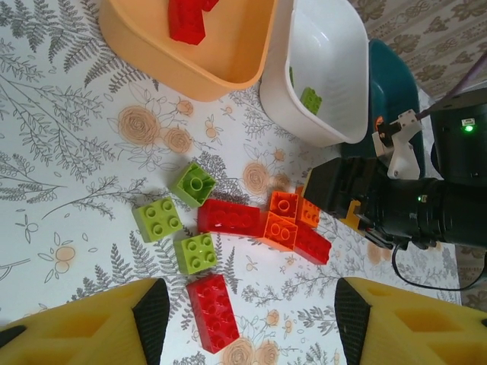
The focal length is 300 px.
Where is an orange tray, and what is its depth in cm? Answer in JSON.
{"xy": [225, 64], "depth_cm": 35.9}
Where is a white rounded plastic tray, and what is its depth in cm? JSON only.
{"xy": [318, 38], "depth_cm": 49.6}
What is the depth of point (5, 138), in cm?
22.0
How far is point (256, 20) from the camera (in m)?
0.36
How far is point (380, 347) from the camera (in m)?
0.06
